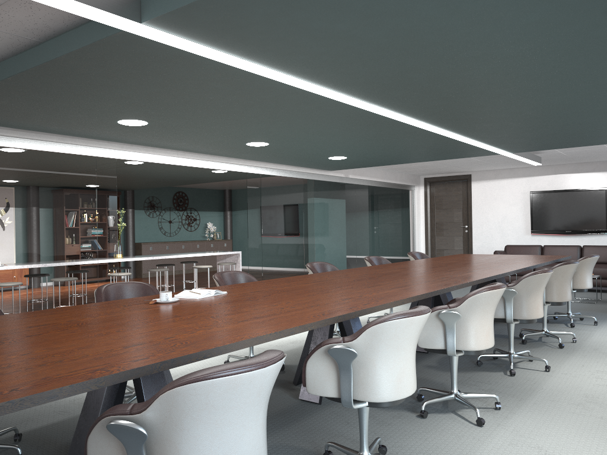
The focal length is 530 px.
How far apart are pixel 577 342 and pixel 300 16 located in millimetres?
4095

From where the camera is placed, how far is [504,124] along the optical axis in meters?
4.88

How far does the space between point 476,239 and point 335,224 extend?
3465mm

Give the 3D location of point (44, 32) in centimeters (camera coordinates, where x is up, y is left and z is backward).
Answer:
(107, 141, -287)

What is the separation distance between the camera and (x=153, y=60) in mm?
2878

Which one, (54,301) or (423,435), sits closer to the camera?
(423,435)

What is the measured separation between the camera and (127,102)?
3.81m

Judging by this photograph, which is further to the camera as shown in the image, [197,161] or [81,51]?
[197,161]

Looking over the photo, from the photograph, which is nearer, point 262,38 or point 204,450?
point 204,450

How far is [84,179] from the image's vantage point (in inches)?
210

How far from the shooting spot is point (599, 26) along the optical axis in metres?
2.50

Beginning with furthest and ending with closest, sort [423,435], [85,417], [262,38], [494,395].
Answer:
[494,395]
[423,435]
[262,38]
[85,417]

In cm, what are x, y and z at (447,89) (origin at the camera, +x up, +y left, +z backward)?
(95, -98, -360)

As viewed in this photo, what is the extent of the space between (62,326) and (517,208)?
9.58m

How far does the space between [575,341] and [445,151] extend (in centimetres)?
277

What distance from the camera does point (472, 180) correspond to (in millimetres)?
10764

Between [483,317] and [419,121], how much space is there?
227cm

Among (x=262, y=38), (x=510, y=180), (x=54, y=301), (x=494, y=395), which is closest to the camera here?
(x=262, y=38)

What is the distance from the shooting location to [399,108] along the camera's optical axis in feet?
13.7

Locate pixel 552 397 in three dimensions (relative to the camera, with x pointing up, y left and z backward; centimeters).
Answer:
(-108, -157, -332)

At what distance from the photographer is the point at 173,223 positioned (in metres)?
13.5

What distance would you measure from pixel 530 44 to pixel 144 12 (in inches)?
75.9

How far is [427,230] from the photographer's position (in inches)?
447
